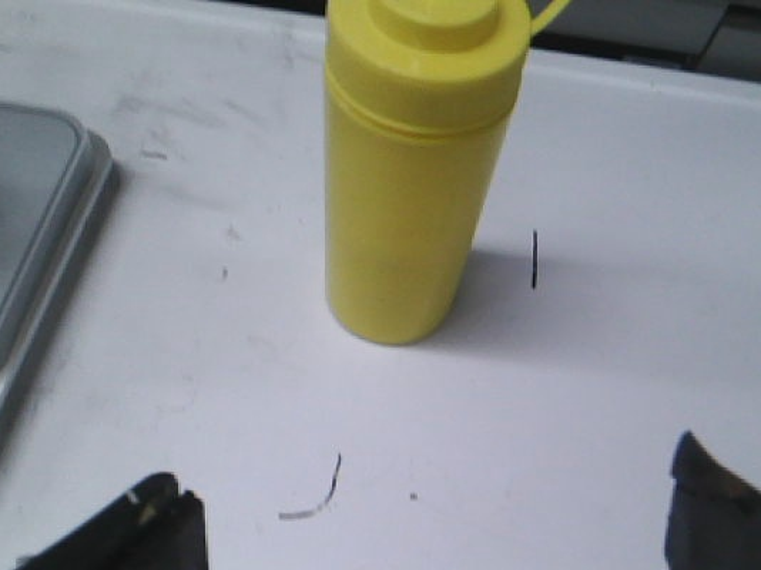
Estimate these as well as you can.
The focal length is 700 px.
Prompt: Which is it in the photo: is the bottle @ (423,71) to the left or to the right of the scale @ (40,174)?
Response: right

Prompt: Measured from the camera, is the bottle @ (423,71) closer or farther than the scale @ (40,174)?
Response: closer

